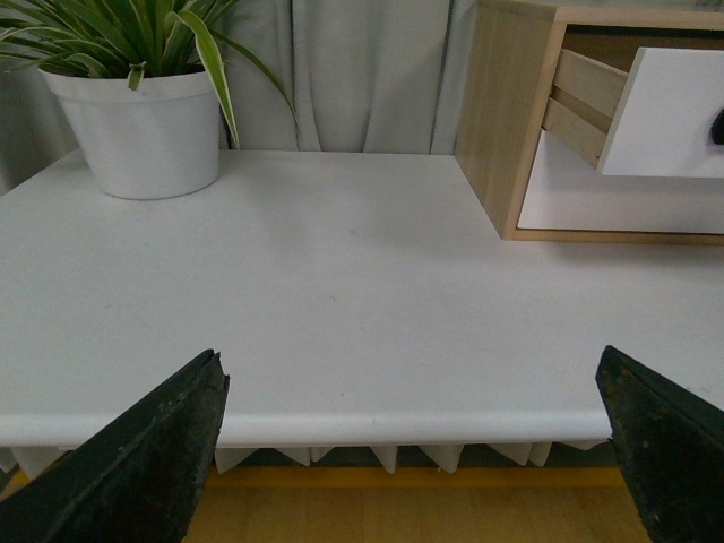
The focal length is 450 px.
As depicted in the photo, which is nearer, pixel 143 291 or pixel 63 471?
pixel 63 471

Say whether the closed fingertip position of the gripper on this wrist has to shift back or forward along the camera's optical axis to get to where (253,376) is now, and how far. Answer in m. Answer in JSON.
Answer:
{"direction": "forward", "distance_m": 0.199}

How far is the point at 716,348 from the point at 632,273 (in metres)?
0.10

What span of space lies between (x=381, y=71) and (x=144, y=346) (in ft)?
1.57

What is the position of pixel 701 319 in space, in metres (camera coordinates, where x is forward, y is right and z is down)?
(0.368, 0.280, 0.034)

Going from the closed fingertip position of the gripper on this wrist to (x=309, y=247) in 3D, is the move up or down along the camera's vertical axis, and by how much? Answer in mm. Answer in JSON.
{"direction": "up", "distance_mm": 49}

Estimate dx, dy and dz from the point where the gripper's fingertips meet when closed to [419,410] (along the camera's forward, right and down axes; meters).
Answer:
(0.179, 0.025, 0.064)

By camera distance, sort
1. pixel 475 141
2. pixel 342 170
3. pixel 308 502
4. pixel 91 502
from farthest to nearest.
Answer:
pixel 308 502
pixel 342 170
pixel 475 141
pixel 91 502

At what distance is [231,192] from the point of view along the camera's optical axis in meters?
0.56

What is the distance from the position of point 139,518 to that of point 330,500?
38.81 inches

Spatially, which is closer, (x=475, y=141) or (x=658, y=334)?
(x=658, y=334)

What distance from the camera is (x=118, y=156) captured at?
0.48 meters

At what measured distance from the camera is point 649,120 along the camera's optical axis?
0.29m

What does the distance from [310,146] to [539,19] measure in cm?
37.4

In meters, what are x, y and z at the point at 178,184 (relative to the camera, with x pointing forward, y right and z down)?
(0.527, -0.215, -0.109)

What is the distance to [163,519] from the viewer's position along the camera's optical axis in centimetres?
7.6

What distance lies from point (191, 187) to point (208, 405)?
50.3 centimetres

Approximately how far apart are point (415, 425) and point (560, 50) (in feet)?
1.04

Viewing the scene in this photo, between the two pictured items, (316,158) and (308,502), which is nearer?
(316,158)

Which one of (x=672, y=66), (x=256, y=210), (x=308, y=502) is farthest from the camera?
(x=308, y=502)

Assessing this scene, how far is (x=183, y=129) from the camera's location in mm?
491

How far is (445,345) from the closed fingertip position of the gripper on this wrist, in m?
0.24

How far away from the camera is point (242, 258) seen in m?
0.43

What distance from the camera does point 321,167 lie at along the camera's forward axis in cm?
64.4

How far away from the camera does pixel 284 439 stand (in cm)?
27.4

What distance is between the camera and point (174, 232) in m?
0.47

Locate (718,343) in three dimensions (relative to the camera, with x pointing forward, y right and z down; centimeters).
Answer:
(34.4, 27.5, 5.0)
